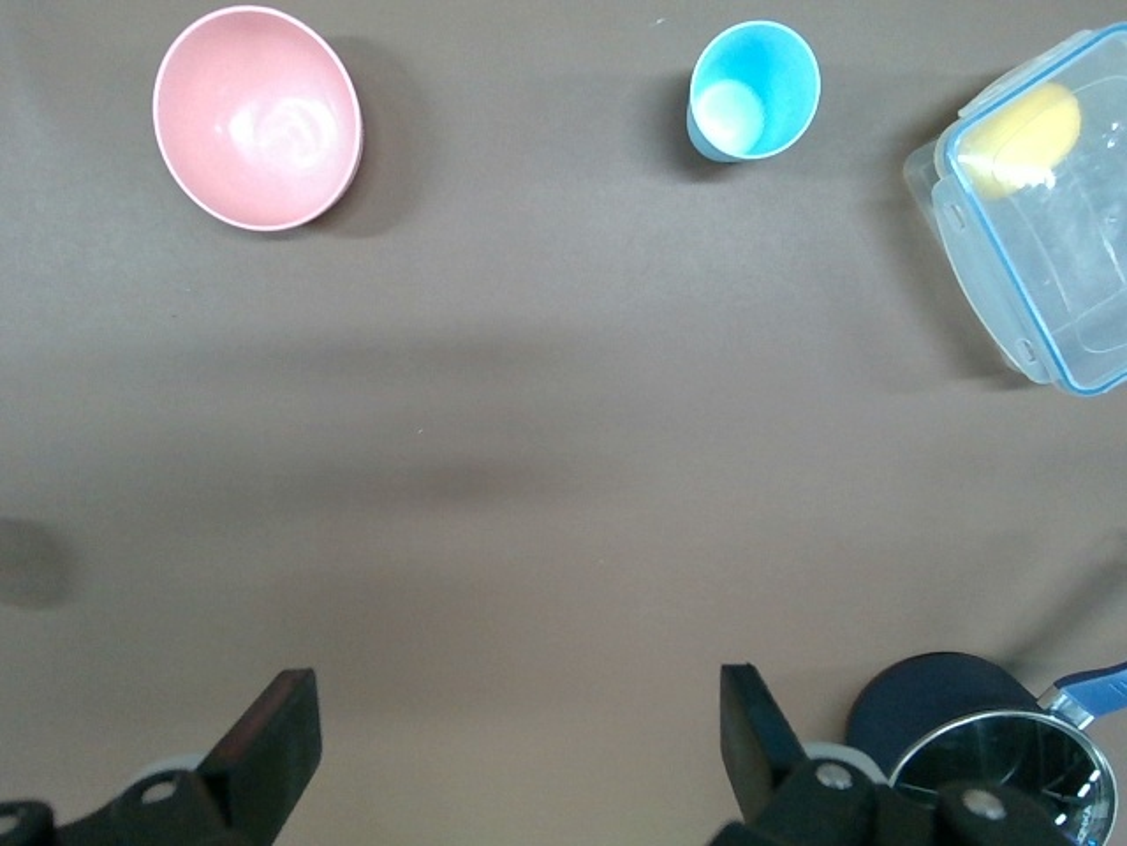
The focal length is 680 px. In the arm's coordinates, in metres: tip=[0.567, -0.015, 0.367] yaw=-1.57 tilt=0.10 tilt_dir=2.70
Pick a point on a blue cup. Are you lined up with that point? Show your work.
Blue cup: at (758, 80)
Going straight down, the gripper lands at: (569, 403)
Gap right in the picture ≈ 0.131 m
Gap up in the picture ≈ 0.223 m
Picture right, in the arm's axes = (cos(yaw), sin(yaw)) = (cos(-1.57), sin(-1.57)) = (0.001, -1.000)
Picture up, in the arm's axes = (-sin(yaw), cos(yaw)) = (1.000, 0.001)
Move = gap right × picture right + gap up × picture up = 0.131 × (0.001, -1.000) + 0.223 × (1.000, 0.001) = (0.223, -0.131) m
Goal = tip + move = (0.567, -0.015) + (0.223, -0.131) = (0.790, -0.146) m
Distance to move = √(0.223² + (-0.131)²) = 0.259 m
Lined up (within 0.02 m)? 0.259 ≥ 0.02, so no
